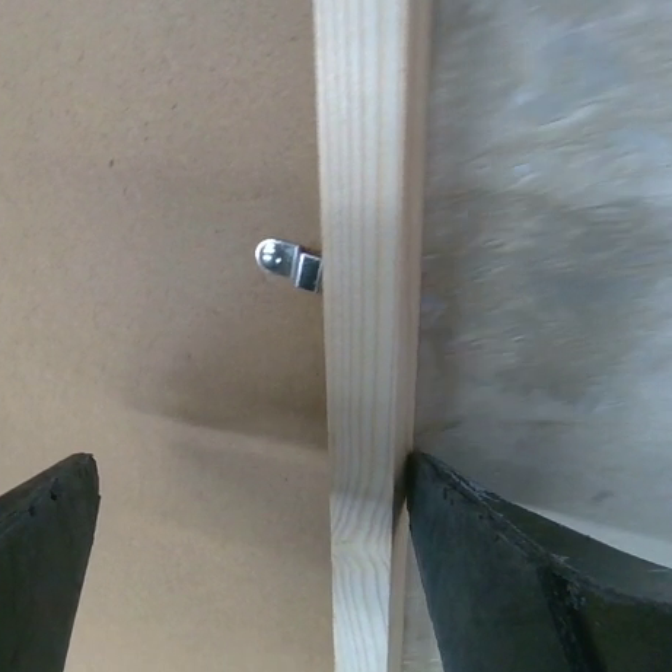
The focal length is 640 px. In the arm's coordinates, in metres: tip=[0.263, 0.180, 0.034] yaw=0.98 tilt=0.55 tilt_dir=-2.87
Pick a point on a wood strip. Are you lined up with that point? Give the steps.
Wood strip: at (372, 32)
Spot straight below the gripper: (277, 435)
Offset right in the picture ≈ 0.019 m
Offset up in the picture ≈ 0.091 m
Picture right, in the arm's axes = (cos(yaw), sin(yaw)) = (cos(0.98), sin(0.98)) = (0.557, 0.830)
Picture up, in the arm's axes = (-sin(yaw), cos(yaw)) = (-0.830, 0.557)
Move = offset right × picture right + offset up × picture up = 0.019 × (0.557, 0.830) + 0.091 × (-0.830, 0.557) = (-0.065, 0.066) m
Goal = tip + move = (0.263, 0.180) + (-0.065, 0.066) = (0.198, 0.246) m
Length of the move = √((-0.065)² + 0.066²) = 0.093 m
Lined up (within 0.02 m)? 0.093 ≥ 0.02, so no
